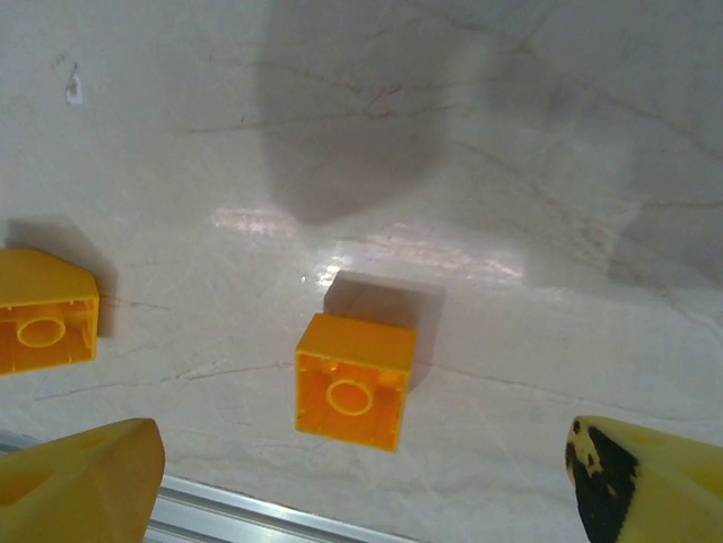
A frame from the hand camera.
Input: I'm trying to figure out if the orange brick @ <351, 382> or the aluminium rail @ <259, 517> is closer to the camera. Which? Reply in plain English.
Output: Closer: the orange brick
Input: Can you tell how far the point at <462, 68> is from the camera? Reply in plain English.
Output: 101 millimeters, roughly.
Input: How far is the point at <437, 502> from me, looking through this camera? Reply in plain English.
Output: Around 170 millimeters.
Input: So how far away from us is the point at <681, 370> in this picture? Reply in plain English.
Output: The point at <681, 370> sits about 123 millimeters away.
